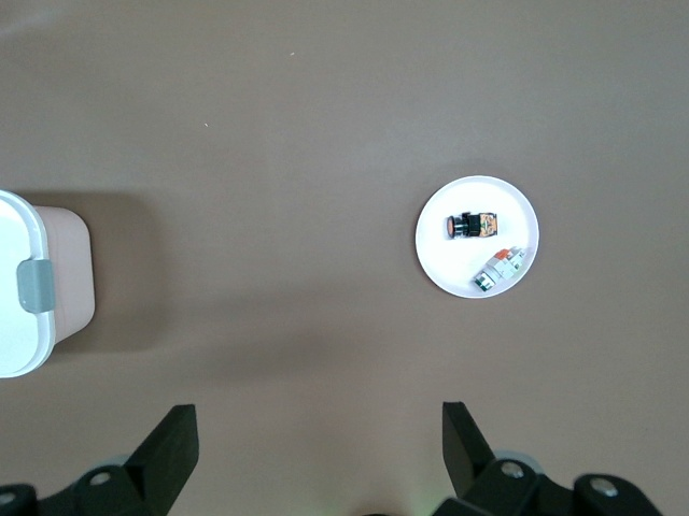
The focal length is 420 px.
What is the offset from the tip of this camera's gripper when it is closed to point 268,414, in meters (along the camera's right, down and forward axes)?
(-0.118, 0.195, 0.519)

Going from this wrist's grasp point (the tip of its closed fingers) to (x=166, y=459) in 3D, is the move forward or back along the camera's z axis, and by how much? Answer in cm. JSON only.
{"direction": "back", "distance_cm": 4.0}

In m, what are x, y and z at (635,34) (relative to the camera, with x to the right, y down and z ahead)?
(0.423, -0.330, 0.605)

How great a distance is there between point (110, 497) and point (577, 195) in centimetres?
69.1

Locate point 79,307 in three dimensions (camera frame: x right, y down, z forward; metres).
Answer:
(-0.393, 0.071, 0.606)

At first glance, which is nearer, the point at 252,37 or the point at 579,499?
the point at 579,499

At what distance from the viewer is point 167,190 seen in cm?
64.3

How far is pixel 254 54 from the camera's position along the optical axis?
618 millimetres

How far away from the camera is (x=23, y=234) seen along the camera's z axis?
0.50 m

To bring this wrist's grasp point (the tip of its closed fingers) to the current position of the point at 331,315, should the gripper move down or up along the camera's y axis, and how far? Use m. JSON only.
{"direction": "down", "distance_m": 0.029}

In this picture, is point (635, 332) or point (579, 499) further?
point (635, 332)

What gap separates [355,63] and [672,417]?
75.5 cm

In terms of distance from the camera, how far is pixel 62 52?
622mm

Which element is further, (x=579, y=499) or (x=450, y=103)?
(x=450, y=103)

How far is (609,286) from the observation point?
2.125ft

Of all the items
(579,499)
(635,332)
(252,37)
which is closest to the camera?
(579,499)

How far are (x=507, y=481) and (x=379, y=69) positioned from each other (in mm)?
618

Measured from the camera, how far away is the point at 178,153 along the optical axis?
636mm

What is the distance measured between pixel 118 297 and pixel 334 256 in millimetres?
352

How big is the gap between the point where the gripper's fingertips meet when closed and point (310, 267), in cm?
49.4

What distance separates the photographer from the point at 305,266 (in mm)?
653

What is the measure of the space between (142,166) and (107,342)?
0.957 feet

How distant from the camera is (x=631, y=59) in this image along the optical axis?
609mm

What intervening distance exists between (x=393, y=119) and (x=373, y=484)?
1.944 feet

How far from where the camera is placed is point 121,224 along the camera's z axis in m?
0.65

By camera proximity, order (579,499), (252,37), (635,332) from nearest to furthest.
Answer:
1. (579,499)
2. (252,37)
3. (635,332)

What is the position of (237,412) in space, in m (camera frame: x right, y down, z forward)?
(-0.181, 0.252, 0.683)
